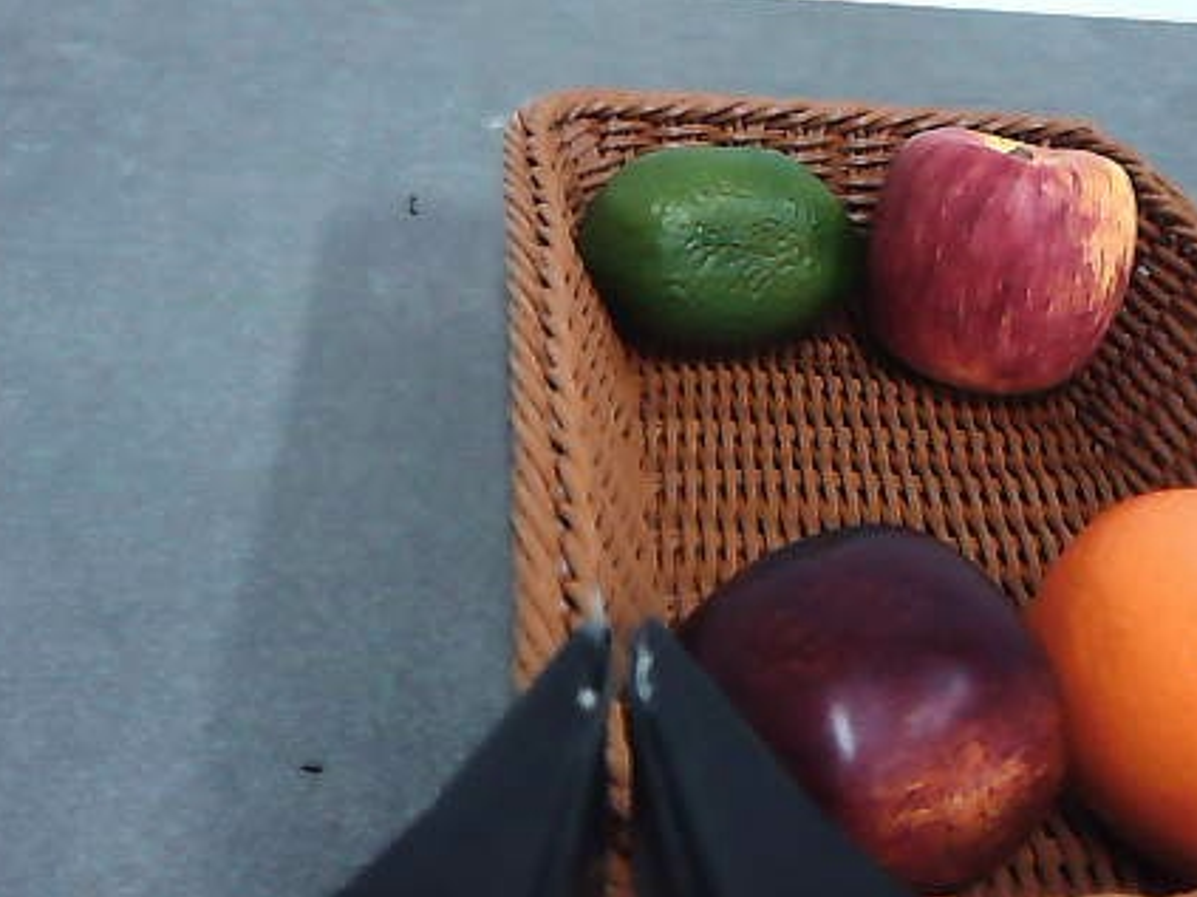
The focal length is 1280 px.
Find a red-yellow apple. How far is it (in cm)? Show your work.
Position in the image: (1000, 236)
Edges: (872, 240), (1125, 288)
Size in the image = sqrt((1125 - 872)**2 + (288 - 240)**2) = 258 px
Actual size ~ 6.7 cm
Depth = focal length * actual size / size in the image = 1280 * 6.7 / 258 = 33.2 cm
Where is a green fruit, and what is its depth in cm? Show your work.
Position in the image: (717, 244)
Edges: (717, 148), (717, 346)
Size in the image = 346 - 148 = 198 px
Actual size ~ 5.6 cm
Depth = focal length * actual size / size in the image = 1280 * 5.6 / 198 = 36.2 cm
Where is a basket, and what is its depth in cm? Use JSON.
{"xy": [666, 468], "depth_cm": 32.7}
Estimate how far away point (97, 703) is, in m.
0.26
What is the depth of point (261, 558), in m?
0.30
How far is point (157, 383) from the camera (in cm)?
35.1
